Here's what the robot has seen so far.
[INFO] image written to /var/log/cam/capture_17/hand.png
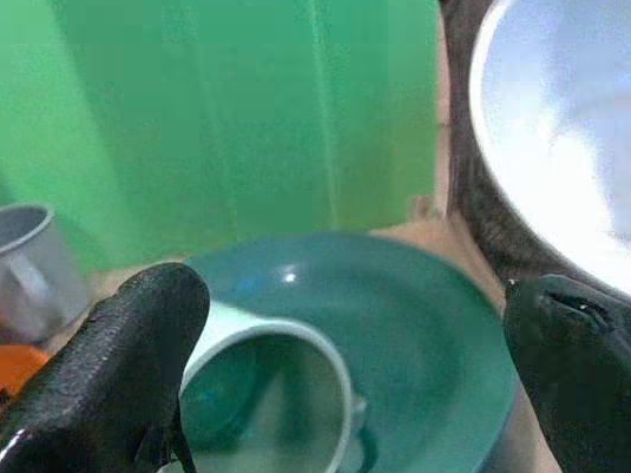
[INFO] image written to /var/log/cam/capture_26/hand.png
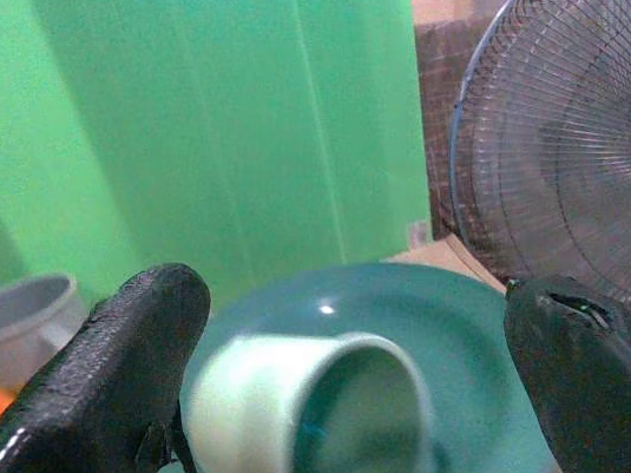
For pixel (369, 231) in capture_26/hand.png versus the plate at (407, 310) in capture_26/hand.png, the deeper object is pixel (369, 231) in capture_26/hand.png.
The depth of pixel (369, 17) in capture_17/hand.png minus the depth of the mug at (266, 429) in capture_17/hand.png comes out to 3.9 inches.
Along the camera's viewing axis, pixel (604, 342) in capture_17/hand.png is 2.7 inches out.
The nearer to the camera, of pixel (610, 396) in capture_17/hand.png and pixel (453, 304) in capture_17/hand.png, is pixel (610, 396) in capture_17/hand.png.
